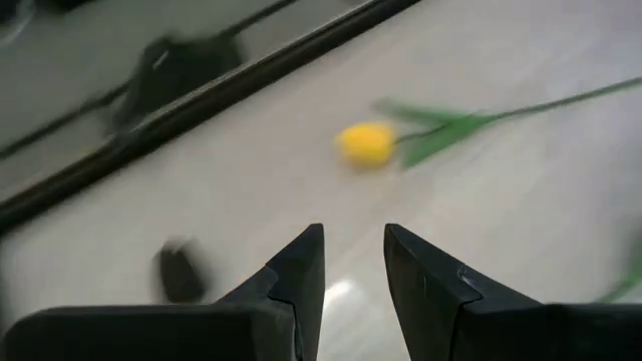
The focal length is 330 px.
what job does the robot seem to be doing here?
probably picking up a flower
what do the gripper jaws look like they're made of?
black plastic
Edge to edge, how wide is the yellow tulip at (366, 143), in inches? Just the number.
1.8
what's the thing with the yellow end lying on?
a smooth, pale surface
